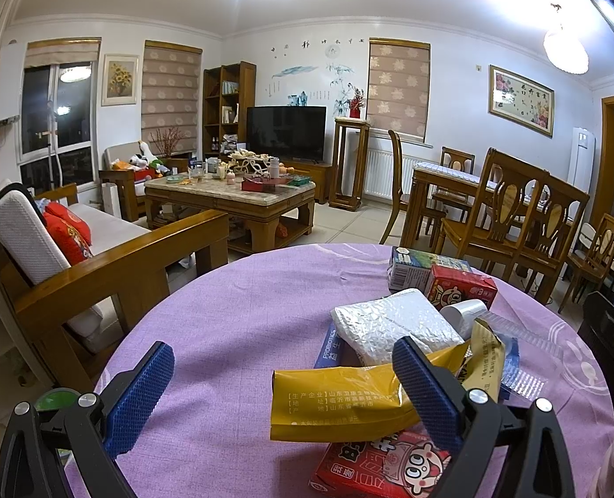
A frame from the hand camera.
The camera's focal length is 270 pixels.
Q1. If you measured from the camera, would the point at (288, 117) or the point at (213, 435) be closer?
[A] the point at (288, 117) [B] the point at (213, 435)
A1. B

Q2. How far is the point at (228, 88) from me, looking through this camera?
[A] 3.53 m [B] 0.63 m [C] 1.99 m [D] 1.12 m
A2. A

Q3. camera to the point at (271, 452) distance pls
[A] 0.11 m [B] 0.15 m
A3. B

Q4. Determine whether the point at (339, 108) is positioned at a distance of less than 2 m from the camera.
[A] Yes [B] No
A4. B

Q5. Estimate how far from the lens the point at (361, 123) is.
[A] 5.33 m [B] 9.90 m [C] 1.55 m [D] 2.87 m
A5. D

